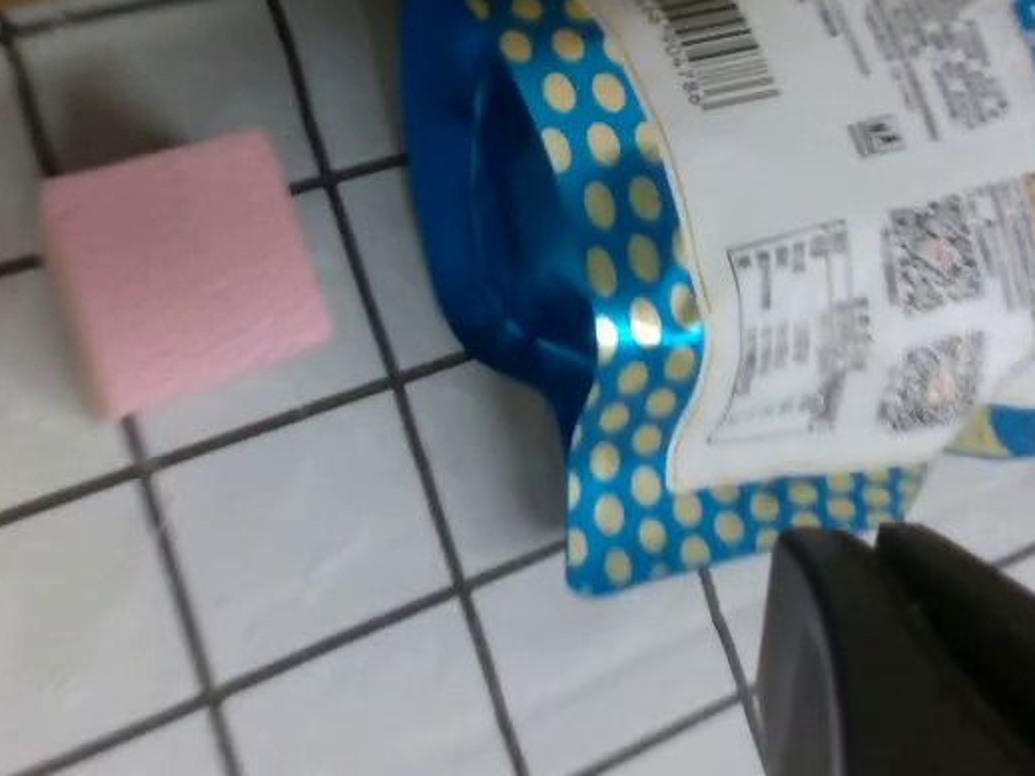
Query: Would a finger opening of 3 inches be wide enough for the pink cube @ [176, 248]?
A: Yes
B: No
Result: A: Yes
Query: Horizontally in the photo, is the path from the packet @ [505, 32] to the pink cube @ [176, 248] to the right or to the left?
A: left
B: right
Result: A: left
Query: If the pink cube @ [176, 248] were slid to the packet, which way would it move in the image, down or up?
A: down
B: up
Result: B: up
